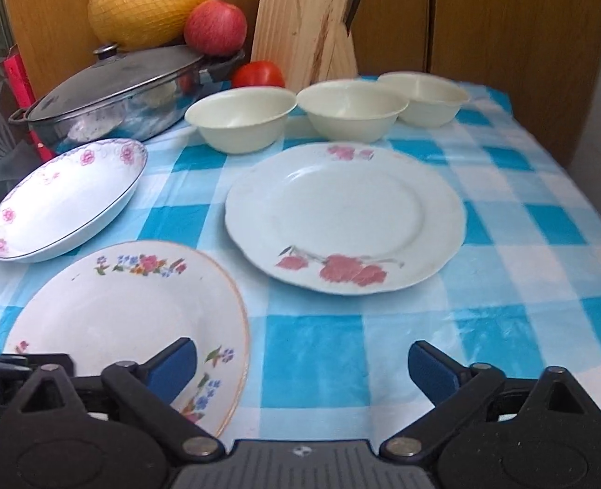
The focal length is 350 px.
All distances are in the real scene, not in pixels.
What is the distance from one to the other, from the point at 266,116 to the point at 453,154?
0.204 meters

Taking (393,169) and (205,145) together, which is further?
(205,145)

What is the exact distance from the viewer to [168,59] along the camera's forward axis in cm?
35.6

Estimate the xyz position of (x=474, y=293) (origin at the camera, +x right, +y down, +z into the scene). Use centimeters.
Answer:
(11.3, 3.1, 20.3)

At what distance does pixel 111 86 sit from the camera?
0.310 metres

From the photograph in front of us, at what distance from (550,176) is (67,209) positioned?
0.510 m

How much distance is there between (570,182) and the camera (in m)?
0.301

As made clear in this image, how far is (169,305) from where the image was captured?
198 mm

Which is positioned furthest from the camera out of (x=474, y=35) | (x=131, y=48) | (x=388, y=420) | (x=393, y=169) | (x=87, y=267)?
(x=474, y=35)

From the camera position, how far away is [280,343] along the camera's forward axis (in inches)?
7.28

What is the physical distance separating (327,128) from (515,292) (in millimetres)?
220

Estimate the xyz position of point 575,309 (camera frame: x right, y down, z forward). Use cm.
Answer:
(19.4, 4.3, 18.5)

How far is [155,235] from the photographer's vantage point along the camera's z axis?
0.842 ft

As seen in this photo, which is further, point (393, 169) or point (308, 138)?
point (308, 138)

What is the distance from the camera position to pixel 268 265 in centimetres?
20.6

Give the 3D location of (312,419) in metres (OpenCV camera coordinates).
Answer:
(0.006, 0.084, 0.152)

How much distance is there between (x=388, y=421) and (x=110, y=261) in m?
0.204

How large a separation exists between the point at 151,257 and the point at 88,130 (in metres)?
0.211

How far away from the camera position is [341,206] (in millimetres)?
258

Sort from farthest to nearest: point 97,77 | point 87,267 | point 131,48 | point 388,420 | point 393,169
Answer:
point 131,48 → point 97,77 → point 393,169 → point 87,267 → point 388,420

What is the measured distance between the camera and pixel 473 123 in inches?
15.62

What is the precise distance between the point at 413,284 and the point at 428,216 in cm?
7.2

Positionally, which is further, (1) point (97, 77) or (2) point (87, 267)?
(1) point (97, 77)
